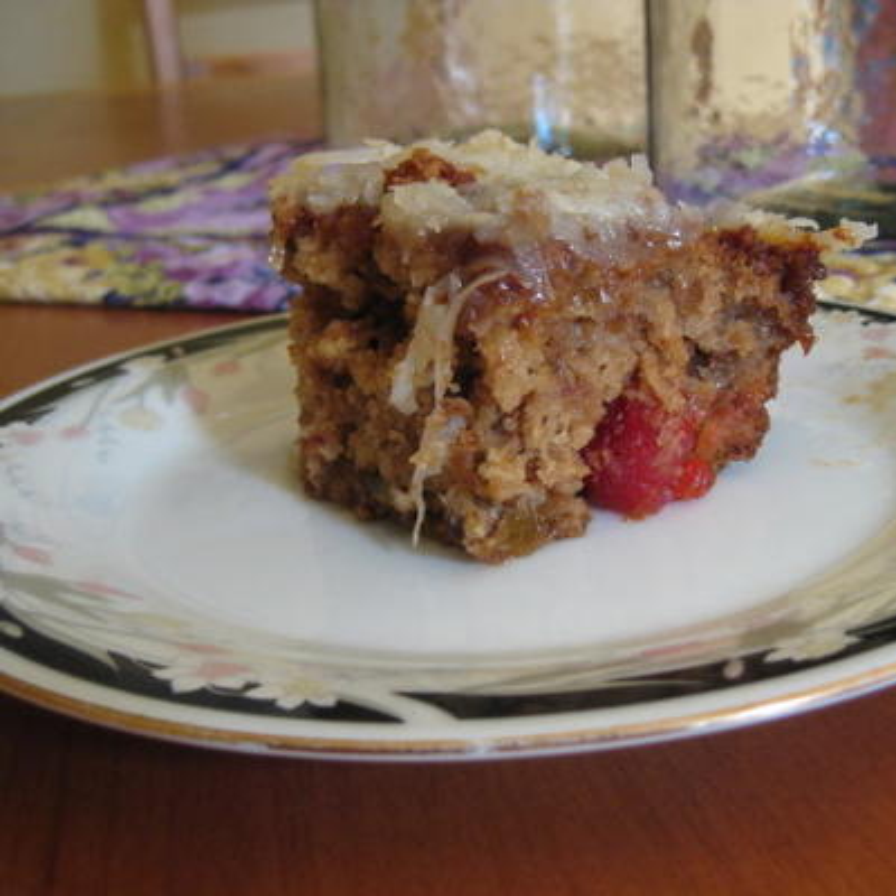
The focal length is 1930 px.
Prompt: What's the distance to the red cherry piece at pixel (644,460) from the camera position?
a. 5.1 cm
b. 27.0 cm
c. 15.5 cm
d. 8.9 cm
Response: b

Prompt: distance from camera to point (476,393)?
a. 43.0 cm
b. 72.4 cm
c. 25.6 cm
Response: c

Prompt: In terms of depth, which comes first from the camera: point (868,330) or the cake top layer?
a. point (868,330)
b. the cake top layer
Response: b

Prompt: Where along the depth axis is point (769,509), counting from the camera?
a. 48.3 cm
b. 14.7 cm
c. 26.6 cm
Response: c

